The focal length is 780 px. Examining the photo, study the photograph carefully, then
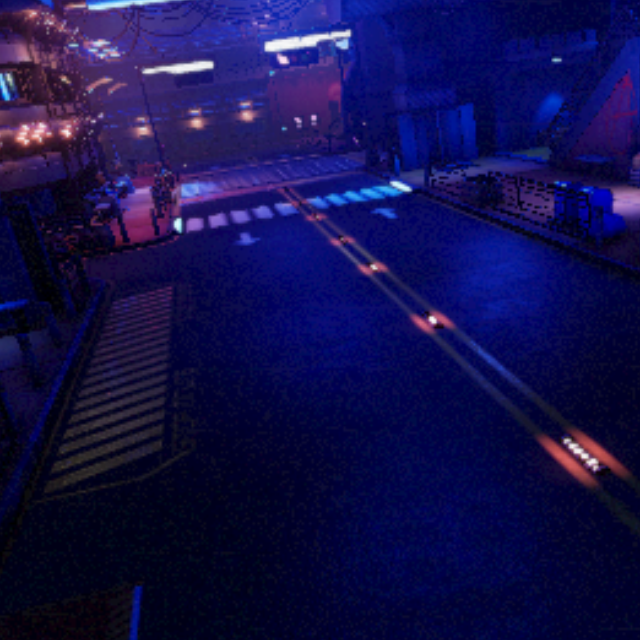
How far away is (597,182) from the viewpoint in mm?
30363

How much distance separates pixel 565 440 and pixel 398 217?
69.9 ft

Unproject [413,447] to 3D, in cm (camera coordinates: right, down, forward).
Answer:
(139, 191, 1137)

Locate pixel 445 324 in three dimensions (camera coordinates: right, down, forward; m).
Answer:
(2.73, 0.19, 16.93)

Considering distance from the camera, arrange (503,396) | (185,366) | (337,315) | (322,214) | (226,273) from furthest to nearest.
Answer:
(322,214) → (226,273) → (337,315) → (185,366) → (503,396)

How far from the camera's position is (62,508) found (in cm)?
1154

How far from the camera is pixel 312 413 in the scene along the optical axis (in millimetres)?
13391

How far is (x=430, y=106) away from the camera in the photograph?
43.2 m

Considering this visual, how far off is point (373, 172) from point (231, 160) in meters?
28.5

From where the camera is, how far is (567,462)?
1005cm

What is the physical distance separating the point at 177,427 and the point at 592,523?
7.70 meters

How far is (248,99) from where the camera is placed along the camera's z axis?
83.5 metres

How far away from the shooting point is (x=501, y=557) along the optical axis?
820 centimetres

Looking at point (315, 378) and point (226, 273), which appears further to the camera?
point (226, 273)

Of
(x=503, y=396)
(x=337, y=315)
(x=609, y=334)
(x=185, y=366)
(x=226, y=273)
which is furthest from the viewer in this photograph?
(x=226, y=273)

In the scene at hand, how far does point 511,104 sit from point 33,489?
121 ft

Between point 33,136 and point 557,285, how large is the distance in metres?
26.3

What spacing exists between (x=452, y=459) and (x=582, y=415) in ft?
7.32

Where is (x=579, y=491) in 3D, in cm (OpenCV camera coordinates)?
(325, 213, 925)

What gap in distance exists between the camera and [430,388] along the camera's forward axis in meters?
13.5

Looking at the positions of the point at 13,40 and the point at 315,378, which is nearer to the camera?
the point at 315,378

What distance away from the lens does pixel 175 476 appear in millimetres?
11893

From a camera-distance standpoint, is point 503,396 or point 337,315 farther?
point 337,315
